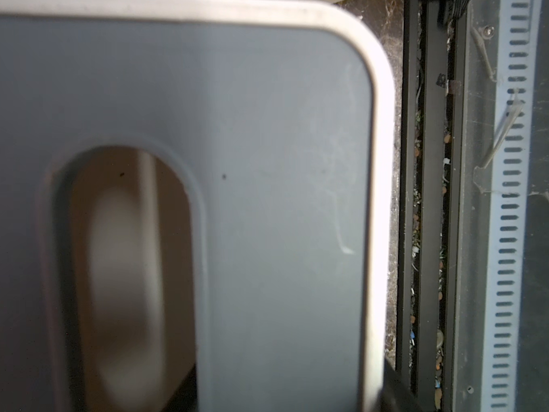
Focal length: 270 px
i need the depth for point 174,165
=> approx. 6 centimeters
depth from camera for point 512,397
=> approx. 29 centimeters
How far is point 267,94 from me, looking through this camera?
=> approx. 6 centimeters
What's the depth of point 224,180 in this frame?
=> approx. 6 centimeters
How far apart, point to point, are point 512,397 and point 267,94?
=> approx. 42 centimeters
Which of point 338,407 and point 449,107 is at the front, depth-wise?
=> point 338,407
